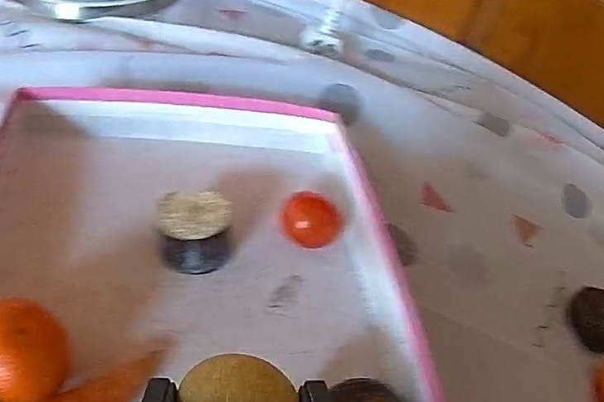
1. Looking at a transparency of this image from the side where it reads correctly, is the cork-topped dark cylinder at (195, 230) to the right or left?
left
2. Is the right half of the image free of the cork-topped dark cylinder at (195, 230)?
yes
